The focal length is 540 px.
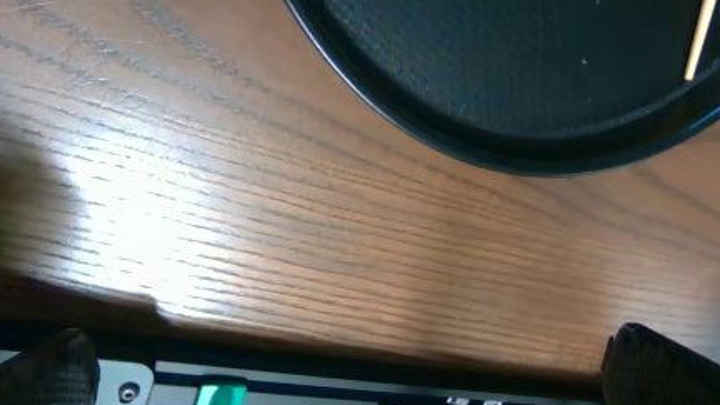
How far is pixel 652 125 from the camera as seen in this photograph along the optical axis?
30.4 cm

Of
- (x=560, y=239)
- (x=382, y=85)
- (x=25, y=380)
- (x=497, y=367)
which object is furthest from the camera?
(x=497, y=367)

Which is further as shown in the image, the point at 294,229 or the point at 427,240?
the point at 427,240

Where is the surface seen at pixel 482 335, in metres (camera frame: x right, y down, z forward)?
(0.076, 0.082, 0.344)

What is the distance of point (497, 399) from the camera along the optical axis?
344 mm

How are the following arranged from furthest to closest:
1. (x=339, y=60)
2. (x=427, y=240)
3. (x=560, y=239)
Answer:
1. (x=560, y=239)
2. (x=427, y=240)
3. (x=339, y=60)

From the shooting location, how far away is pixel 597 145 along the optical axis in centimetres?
29.8

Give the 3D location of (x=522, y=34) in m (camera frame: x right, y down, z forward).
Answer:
(0.080, -0.084, 0.264)

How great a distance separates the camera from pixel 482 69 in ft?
0.869

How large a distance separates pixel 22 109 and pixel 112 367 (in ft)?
0.380

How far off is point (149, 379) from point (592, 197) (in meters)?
0.261

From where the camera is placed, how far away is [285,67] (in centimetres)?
23.8

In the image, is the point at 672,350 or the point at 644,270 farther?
the point at 644,270

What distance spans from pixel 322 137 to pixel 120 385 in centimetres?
14.3

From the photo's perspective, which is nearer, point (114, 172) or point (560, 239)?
point (114, 172)

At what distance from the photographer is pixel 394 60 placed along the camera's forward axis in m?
0.248

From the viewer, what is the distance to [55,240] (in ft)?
0.778

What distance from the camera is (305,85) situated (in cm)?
24.4

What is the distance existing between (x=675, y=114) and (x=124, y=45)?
29.1 centimetres

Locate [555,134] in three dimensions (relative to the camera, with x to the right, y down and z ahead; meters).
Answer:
(0.106, -0.037, 0.293)

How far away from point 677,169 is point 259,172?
0.859ft

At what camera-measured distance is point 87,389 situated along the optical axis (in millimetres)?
95

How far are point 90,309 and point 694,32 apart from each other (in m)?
0.348
